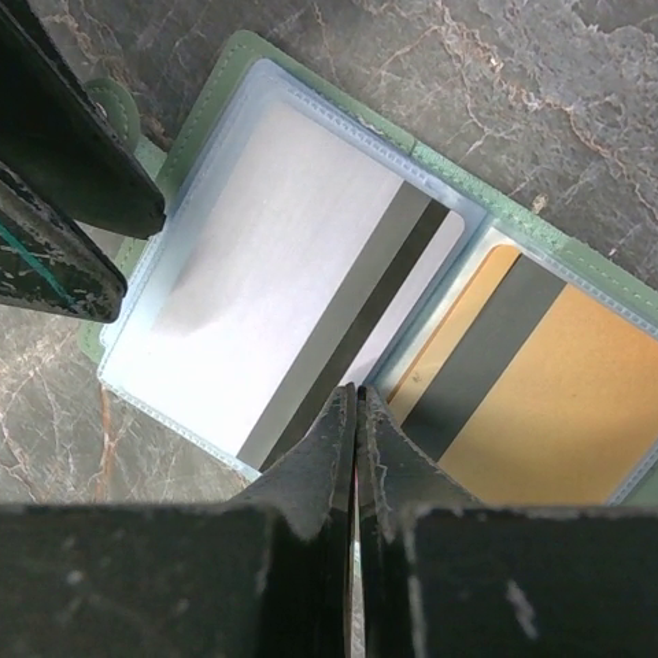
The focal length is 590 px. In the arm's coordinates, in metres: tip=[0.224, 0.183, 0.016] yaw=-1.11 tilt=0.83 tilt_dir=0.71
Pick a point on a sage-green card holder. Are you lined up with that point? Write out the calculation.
Sage-green card holder: pixel (577, 398)
Spot straight below the gripper: (368, 389)
Gap right in the image ≈ 0.053 m
Gap up in the image ≈ 0.001 m
Image right, in the arm's axes = (cos(yaw), sin(yaw)) = (cos(-1.11), sin(-1.11)) = (0.445, -0.896)
Image up, in the arm's axes = (-sin(yaw), cos(yaw)) = (0.896, 0.445)
Move = gap right × image right + gap up × image up = 0.053 × (0.445, -0.896) + 0.001 × (0.896, 0.445) = (0.024, -0.047) m
Goal = tip + move = (0.224, 0.183) + (0.024, -0.047) = (0.248, 0.136) m
Length of the move = √(0.024² + (-0.047)²) = 0.053 m
Lined up (within 0.02 m)? 0.053 ≥ 0.02, so no
